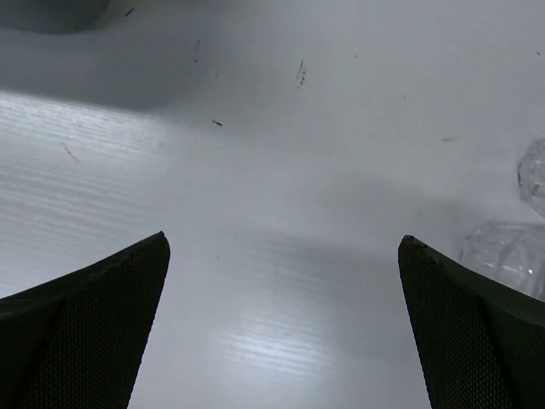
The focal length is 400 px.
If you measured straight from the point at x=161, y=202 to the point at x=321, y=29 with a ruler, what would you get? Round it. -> 0.16 metres.
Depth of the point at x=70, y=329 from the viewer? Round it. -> 0.09 metres.
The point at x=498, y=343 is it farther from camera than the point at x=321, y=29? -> No.
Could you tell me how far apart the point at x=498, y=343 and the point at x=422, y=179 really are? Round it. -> 0.23 metres.
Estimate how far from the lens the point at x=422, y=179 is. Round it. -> 0.29 metres.
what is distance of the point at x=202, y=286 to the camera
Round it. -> 0.28 metres.
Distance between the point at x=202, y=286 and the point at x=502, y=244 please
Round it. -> 0.22 metres.
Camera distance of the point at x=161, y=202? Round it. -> 0.27 metres.
